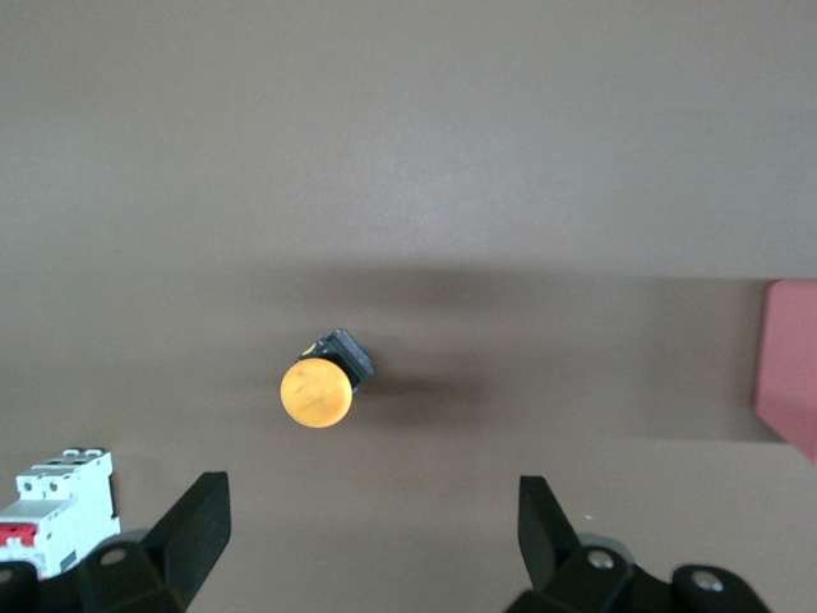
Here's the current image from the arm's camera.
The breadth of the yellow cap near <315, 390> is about 3.8 cm.
